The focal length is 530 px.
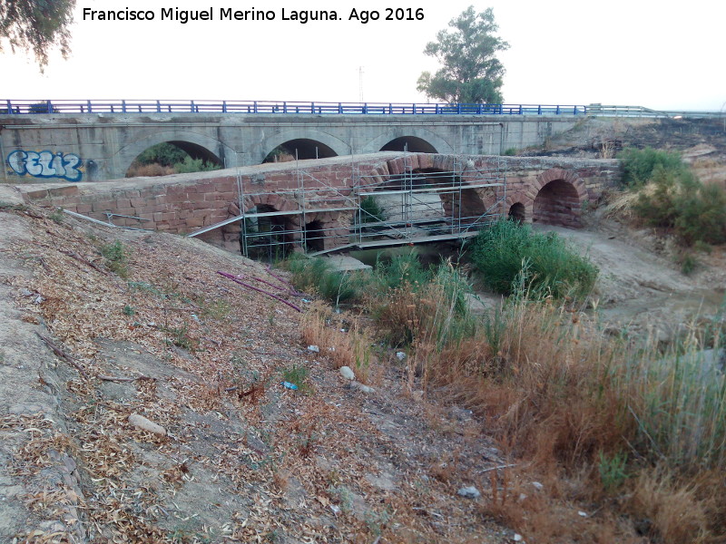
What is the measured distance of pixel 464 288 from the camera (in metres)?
6.65

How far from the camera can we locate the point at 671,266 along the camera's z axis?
40.2ft

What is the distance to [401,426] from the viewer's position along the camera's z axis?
4.15 meters

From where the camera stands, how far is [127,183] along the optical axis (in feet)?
33.7

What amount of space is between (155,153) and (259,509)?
74.3 feet

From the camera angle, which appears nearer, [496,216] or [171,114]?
[496,216]

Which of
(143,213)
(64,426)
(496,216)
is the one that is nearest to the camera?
(64,426)

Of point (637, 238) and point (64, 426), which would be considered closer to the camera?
point (64, 426)

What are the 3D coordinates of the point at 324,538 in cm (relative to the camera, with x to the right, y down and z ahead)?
(-19, 130, 259)

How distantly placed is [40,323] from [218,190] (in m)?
7.50

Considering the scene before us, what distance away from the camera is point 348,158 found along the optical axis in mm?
13031

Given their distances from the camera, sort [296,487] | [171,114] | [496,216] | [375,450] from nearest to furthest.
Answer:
[296,487]
[375,450]
[496,216]
[171,114]

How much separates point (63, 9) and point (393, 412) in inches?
547

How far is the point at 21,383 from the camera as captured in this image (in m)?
2.54

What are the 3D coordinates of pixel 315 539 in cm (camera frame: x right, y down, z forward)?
(-23, 128, 255)

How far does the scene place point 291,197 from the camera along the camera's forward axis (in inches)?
447

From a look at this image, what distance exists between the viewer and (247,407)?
357 centimetres

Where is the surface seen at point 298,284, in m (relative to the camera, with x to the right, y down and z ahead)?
(-1.04, 0.20, 8.48)

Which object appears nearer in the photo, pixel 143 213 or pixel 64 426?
pixel 64 426

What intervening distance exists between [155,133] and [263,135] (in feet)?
12.1

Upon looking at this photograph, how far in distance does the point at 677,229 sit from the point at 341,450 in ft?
38.1

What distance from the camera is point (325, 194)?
38.8 ft

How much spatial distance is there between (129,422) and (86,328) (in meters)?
1.22
